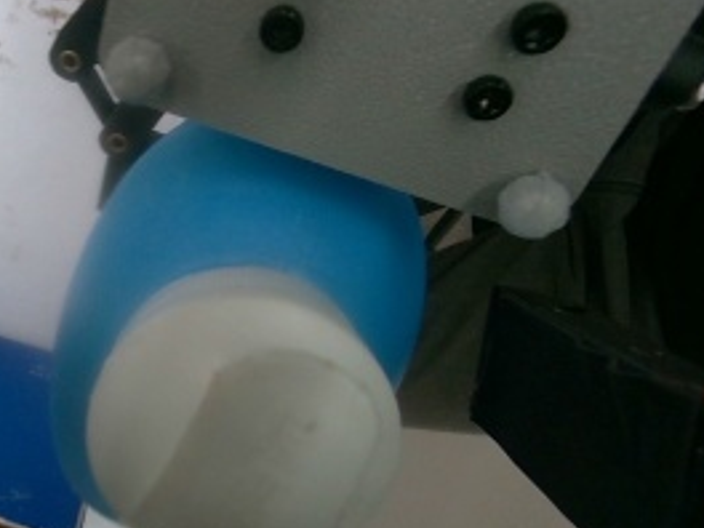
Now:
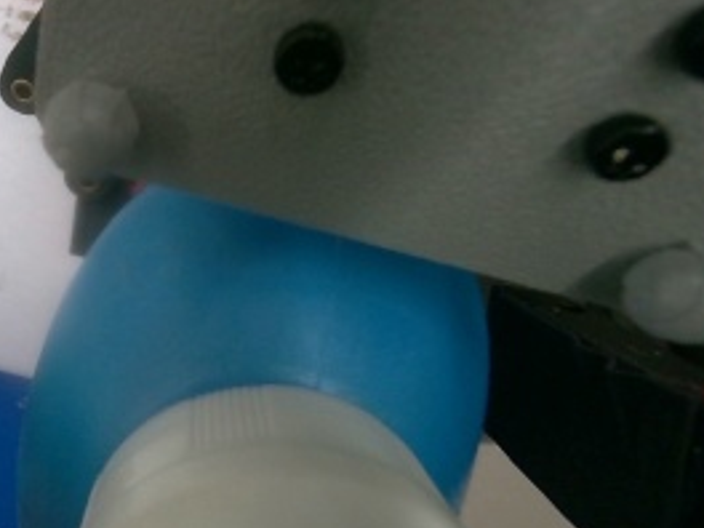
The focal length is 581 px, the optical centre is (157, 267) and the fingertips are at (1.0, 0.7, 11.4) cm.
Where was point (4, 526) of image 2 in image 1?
[17, 479]
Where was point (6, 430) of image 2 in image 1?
[25, 395]
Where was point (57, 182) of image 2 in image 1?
[81, 151]
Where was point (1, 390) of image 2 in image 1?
[16, 358]
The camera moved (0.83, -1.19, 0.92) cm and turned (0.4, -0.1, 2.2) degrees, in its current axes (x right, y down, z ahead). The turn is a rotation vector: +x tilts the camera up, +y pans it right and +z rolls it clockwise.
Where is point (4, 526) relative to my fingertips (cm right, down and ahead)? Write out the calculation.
In image 1: (17, 479)
Lens distortion: small
Without the rotation = (17, 479) rotated by (-0.4, 0.1, -2.2) degrees = (26, 489)
Disparity in y = 489 - 526 = -37 px
Pixels from centre = 489 - 267 = 222 px
Depth = (focal length * move down - pixels from centre * move ahead) / disparity = (581 * (-1.19) - 222 * 0.92) / (-37) = (-691.39 - 204.24) / (-37) = -895.63 / (-37) = 24.2 cm
Right of the camera ~ -6.5 cm
Down from the camera ~ 10.9 cm
From the fingertips = (right, down, depth) - fingertips = (-6.5, 10.9, 24.2) - (1.0, 0.7, 11.4) = (-7.5, 10.2, 12.8) cm
Between the fingers? no
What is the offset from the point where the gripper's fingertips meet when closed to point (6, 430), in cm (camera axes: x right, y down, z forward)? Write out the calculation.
In image 1: (25, 395)
Lens distortion: small
Without the rotation = (25, 395) rotated by (-0.4, 0.1, -2.2) degrees = (31, 404)
Disparity in y = 404 - 430 = -26 px
Pixels from centre = 404 - 267 = 137 px
Depth = (focal length * move down - pixels from centre * move ahead) / disparity = (581 * (-1.19) - 137 * 0.92) / (-26) = (-691.39 - 126.04) / (-26) = -817.43 / (-26) = 31.4 cm
Right of the camera = (x - centre x) * depth / focal length = (6 - 157) * 31.4 / 581 = -8.2 cm
Down from the camera = (y - centre y) * depth / focal length = (430 - 267) * 31.4 / 581 = 8.8 cm
From the fingertips = (right, down, depth) - fingertips = (-8.2, 8.8, 31.4) - (1.0, 0.7, 11.4) = (-9.2, 8.1, 20.0) cm
Between the fingers? no
